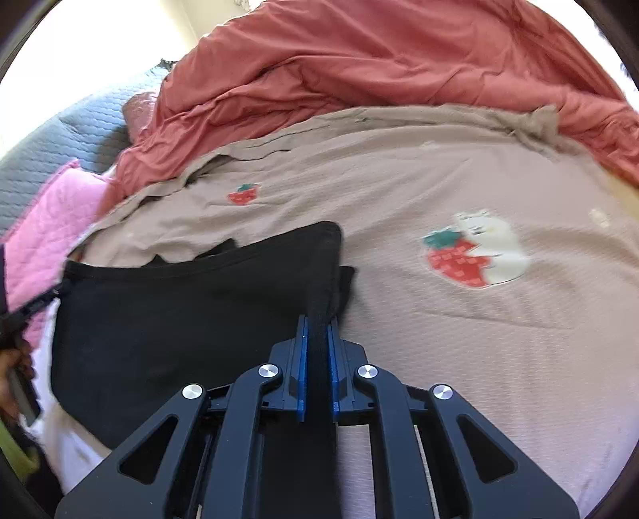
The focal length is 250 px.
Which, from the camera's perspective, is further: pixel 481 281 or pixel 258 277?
pixel 258 277

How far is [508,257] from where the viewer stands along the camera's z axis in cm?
15.4

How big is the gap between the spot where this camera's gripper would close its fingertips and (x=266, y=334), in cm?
5.7

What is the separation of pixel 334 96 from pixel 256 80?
172 millimetres

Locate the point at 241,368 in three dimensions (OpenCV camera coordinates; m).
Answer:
(-0.054, 0.076, 0.157)

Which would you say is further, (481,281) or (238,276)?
(238,276)

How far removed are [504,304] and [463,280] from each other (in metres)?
0.038

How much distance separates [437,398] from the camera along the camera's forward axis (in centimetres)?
6.2

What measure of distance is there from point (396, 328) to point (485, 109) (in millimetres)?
403

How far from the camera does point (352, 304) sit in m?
0.182

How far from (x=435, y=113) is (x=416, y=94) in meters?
0.056

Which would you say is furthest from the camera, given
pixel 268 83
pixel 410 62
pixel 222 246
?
pixel 268 83

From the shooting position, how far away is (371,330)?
0.537ft

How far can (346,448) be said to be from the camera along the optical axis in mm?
113

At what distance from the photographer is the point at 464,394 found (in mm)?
112

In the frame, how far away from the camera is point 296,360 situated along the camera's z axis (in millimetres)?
86

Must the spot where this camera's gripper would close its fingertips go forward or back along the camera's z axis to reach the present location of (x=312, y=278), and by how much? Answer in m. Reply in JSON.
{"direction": "forward", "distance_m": 0.045}

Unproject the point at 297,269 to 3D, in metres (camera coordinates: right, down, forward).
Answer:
(-0.015, 0.005, 0.189)

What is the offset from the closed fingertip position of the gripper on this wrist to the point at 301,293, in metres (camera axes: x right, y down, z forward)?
(-0.012, -0.014, 0.043)

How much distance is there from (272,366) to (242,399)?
0.72 inches

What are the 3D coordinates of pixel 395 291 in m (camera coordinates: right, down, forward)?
(0.059, 0.022, 0.178)

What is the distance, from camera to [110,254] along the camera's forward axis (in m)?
0.387

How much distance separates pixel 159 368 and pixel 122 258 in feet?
1.001

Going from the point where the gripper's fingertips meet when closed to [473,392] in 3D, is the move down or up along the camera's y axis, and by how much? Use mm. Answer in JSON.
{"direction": "down", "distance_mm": 42}

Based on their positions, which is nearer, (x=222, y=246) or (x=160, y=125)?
(x=222, y=246)

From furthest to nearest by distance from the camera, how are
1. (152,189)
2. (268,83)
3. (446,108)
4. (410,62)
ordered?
1. (152,189)
2. (268,83)
3. (410,62)
4. (446,108)

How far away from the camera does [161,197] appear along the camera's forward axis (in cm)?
46.8
